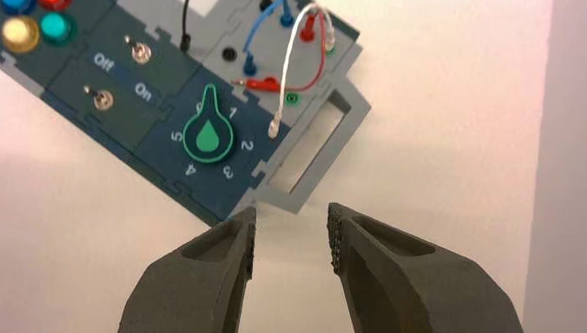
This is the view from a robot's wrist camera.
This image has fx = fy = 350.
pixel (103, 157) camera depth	377 mm
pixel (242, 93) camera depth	305 mm
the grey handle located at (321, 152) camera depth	304 mm
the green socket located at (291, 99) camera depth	306 mm
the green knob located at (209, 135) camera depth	279 mm
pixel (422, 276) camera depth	80 mm
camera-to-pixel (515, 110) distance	411 mm
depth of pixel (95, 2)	302 mm
